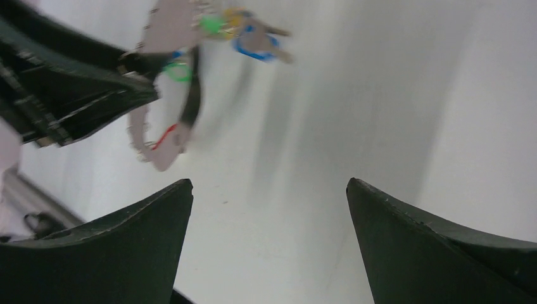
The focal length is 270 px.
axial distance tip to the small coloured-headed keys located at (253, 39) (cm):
19
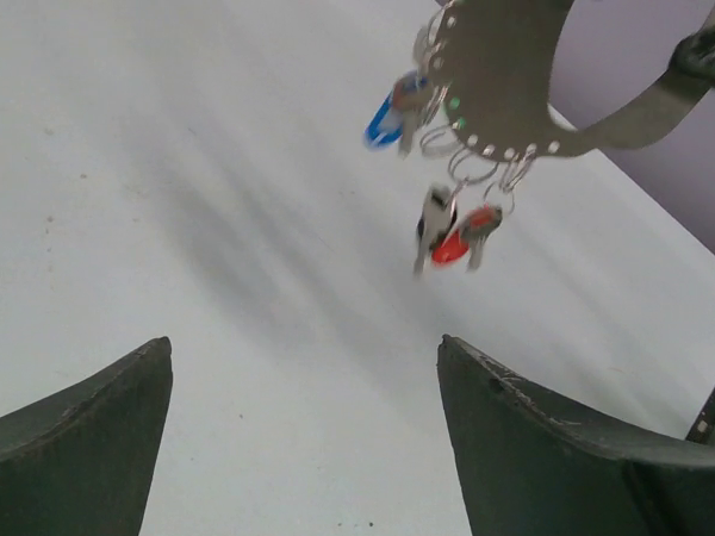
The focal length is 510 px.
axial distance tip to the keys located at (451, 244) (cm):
12
